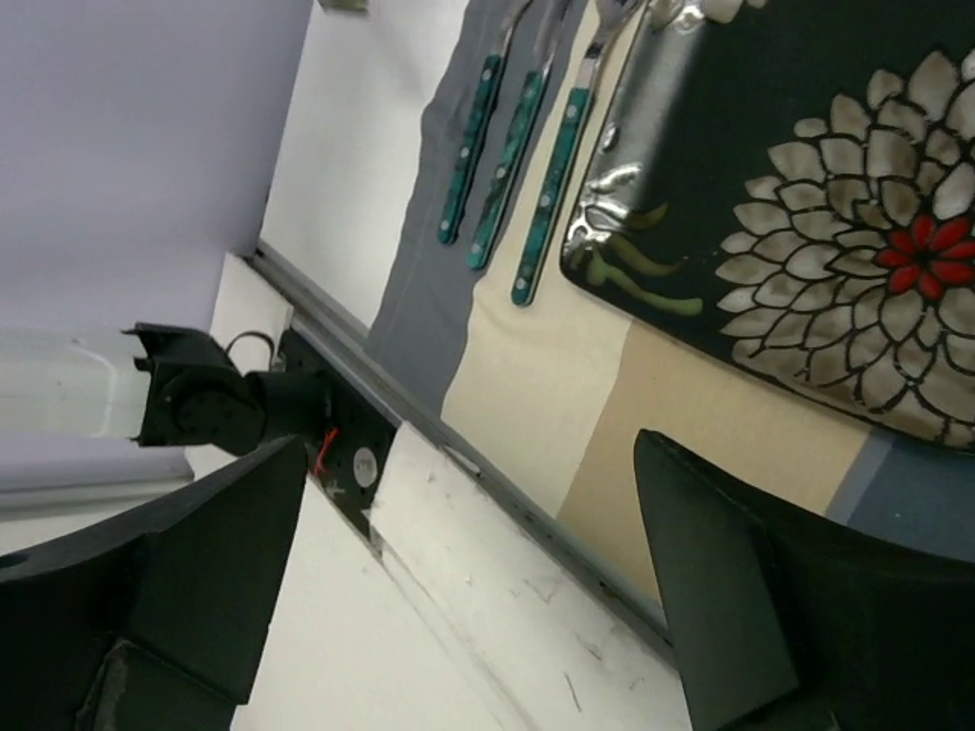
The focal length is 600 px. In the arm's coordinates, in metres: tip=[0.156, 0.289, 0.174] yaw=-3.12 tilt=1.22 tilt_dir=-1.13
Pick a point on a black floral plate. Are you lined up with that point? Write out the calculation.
Black floral plate: pixel (777, 212)
Going straight down, the gripper lands at: (735, 452)
Offset right in the picture ≈ 0.027 m
Offset up in the picture ≈ 0.091 m
Picture right, in the arm's axes = (cos(yaw), sin(yaw)) = (cos(-3.12), sin(-3.12)) = (-1.000, -0.022)
Picture up, in the arm's axes = (-sin(yaw), cos(yaw)) = (0.022, -1.000)
Move = offset right × picture right + offset up × picture up = 0.027 × (-1.000, -0.022) + 0.091 × (0.022, -1.000) = (-0.025, -0.092) m
New position = tip + move = (0.156, 0.289) + (-0.025, -0.092) = (0.131, 0.197) m
Length of the move = √((-0.025)² + (-0.092)²) = 0.095 m
Lined up (within 0.02 m)? 0.095 ≥ 0.02, so no
